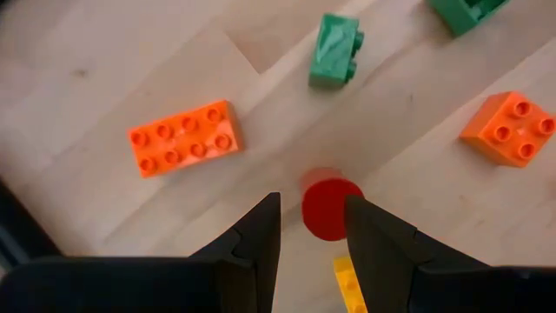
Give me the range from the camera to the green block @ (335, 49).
14.9 cm
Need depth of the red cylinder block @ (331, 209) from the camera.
12.4 cm
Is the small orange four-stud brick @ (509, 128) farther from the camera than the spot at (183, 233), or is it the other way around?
the spot at (183, 233)
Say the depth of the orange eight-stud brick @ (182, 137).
17.3 cm
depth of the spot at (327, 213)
12.4 cm
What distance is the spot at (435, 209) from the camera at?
18.0 cm
